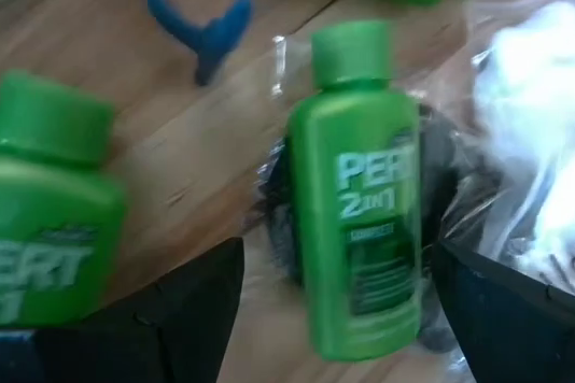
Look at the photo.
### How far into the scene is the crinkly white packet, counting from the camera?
4.9 inches

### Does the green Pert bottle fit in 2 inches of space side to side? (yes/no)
yes

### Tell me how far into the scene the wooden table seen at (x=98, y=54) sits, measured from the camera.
3.6 inches

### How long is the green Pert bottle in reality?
3.8 inches

